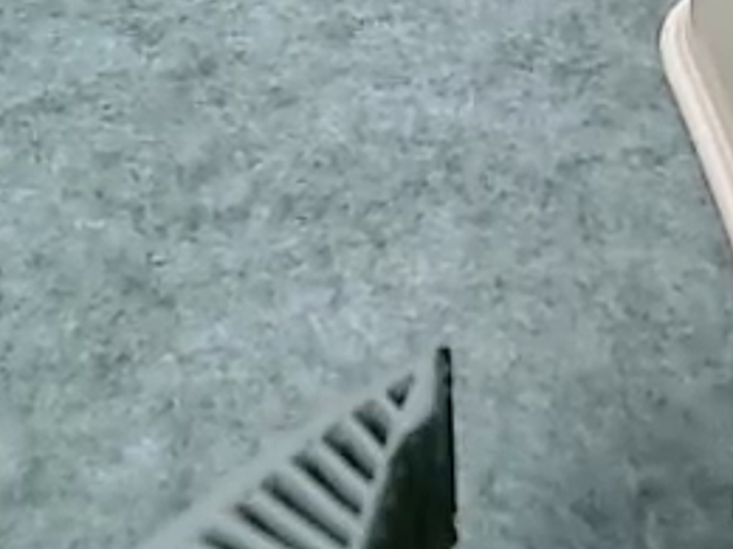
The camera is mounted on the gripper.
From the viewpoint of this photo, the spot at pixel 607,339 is 18.5 cm away.
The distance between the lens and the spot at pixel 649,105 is 20.0 cm.
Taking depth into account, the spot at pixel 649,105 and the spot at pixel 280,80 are 5.9 cm apart.
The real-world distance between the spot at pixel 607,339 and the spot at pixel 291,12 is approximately 7.4 cm.
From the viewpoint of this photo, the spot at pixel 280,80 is 20.3 cm away.
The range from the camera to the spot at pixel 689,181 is 19.5 cm.
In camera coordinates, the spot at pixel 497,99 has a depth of 20.1 cm.
